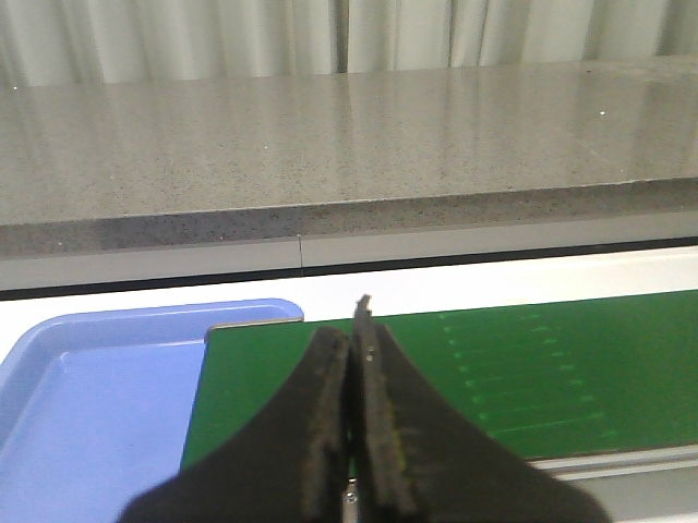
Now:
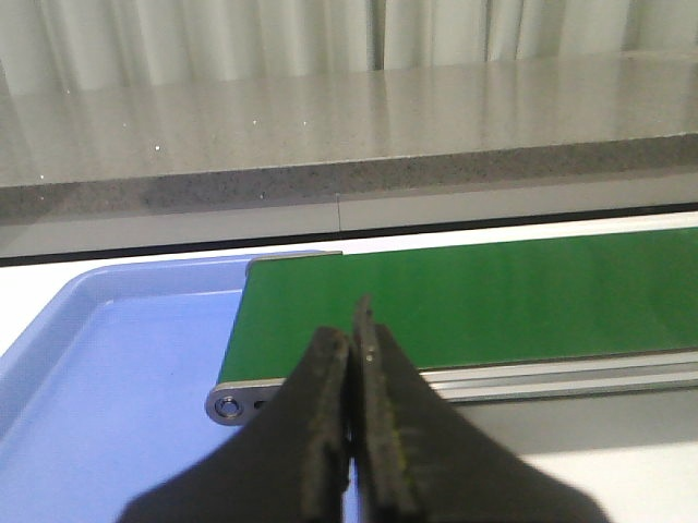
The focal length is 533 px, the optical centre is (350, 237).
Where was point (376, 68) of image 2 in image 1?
[340, 70]
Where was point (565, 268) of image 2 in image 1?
[516, 345]
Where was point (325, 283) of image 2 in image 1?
[285, 359]
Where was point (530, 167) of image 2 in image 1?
[488, 210]
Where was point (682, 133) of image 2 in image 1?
[631, 180]
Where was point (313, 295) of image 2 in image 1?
[273, 375]
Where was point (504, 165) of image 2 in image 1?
[463, 208]
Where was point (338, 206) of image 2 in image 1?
[300, 243]
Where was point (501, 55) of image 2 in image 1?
[464, 59]
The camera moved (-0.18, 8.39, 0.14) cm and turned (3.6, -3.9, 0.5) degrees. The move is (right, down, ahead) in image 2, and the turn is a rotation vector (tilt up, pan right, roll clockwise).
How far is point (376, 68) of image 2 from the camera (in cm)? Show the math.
Match in image 1: (340, 70)
Lens distortion: small
Without the rotation = (340, 70) rotated by (-3.6, 3.9, -0.5) degrees = (375, 106)
Disparity in y = 106 - 68 = 38 px
Pixels from centre = 106 - 237 = -131 px
Depth = (focal length * move down - pixels from centre * move ahead) / disparity = (533 * 8.39 - (-131) * 0.14) / 38 = (4471.87 - (-18.34)) / 38 = 4490.21 / 38 = 118.2 cm
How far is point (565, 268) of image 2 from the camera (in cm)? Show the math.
Match in image 1: (516, 345)
Lens distortion: small
Without the rotation = (516, 345) rotated by (-3.6, 3.9, -0.5) degrees = (561, 382)
Disparity in y = 382 - 268 = 114 px
Pixels from centre = 382 - 237 = 145 px
Depth = (focal length * move down - pixels from centre * move ahead) / disparity = (533 * 8.39 - 145 * 0.14) / 114 = (4471.87 - 20.3) / 114 = 4451.57 / 114 = 39.0 cm
